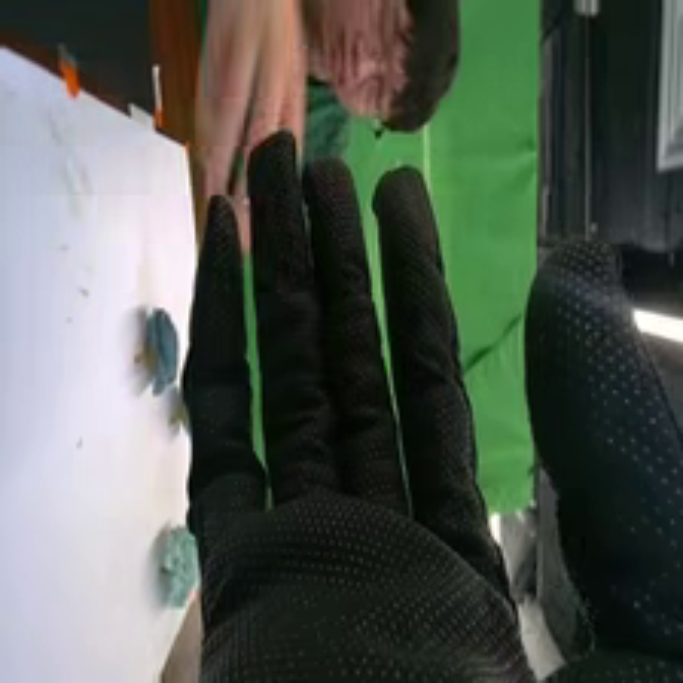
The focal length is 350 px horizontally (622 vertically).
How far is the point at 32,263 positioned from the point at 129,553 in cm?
15.0

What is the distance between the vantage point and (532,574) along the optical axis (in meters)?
2.71

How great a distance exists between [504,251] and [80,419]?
1495mm

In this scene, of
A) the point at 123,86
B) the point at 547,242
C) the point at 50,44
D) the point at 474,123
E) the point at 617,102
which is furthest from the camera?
the point at 547,242

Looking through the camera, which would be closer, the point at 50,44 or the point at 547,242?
the point at 50,44

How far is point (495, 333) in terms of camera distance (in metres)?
1.46

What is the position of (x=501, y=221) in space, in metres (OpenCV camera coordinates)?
(0.654, -0.278, 1.432)

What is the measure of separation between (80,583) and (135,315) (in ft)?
0.43

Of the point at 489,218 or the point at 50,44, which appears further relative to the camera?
the point at 489,218

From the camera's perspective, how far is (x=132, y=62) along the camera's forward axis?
31.8 centimetres

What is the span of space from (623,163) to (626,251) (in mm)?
349

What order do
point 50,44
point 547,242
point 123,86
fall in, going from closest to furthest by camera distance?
point 50,44 → point 123,86 → point 547,242

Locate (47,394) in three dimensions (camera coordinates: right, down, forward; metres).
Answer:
(-0.187, 0.020, 0.215)

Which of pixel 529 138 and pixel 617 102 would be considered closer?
pixel 529 138

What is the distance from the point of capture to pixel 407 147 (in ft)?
4.52

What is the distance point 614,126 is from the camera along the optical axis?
7.436ft

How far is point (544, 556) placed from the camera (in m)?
2.65

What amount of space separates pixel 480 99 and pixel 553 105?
6.035 feet

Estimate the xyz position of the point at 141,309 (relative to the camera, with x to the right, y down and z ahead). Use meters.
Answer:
(-0.189, -0.016, 0.318)

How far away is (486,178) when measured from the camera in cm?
140.5

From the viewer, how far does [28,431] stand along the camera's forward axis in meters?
0.20

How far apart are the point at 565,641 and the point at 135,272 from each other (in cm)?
317.0

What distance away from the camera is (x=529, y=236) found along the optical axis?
1441mm
